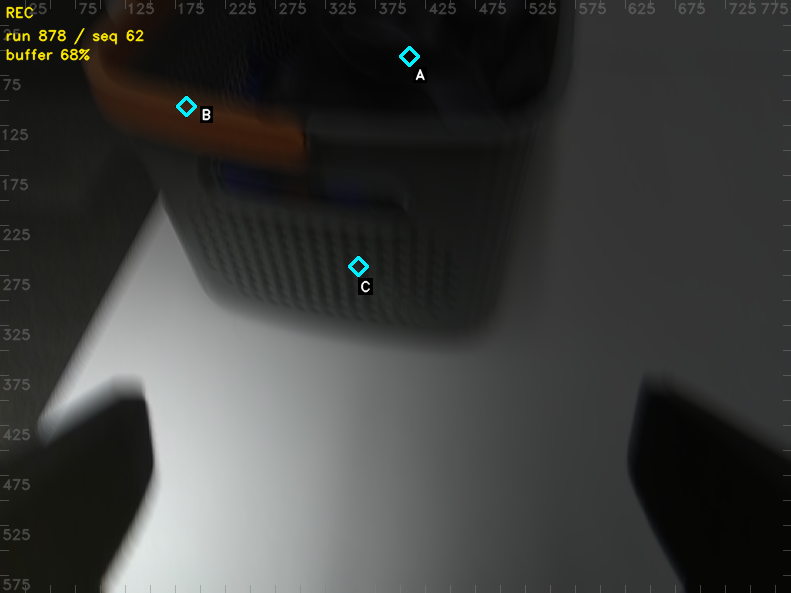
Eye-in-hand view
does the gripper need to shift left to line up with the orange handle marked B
Yes

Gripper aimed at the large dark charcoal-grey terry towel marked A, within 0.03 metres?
No

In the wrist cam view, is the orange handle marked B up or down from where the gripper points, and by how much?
0.041 metres up

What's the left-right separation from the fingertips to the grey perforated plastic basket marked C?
0.017 metres to the left

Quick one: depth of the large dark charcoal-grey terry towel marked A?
0.510 metres

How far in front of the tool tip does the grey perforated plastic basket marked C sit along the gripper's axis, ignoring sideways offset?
0.250 metres

